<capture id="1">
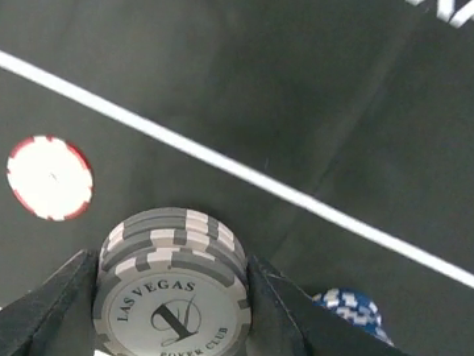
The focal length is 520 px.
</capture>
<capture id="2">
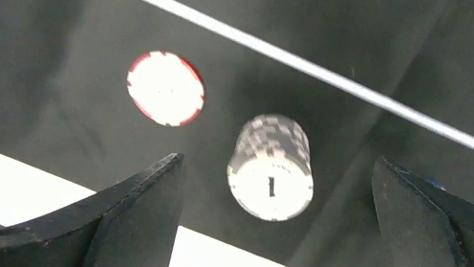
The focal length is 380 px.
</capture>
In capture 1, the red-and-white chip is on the left.
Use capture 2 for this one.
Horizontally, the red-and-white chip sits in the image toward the left.
